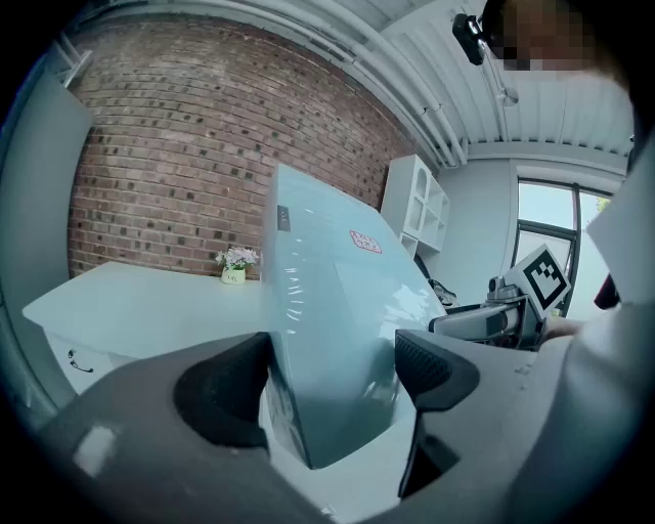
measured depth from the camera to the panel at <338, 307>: 8.9 cm
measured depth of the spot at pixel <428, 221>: 137.5 cm
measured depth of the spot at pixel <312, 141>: 86.3 cm
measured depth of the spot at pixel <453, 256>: 151.5 cm
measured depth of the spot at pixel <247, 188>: 74.1 cm
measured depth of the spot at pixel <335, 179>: 101.8 cm
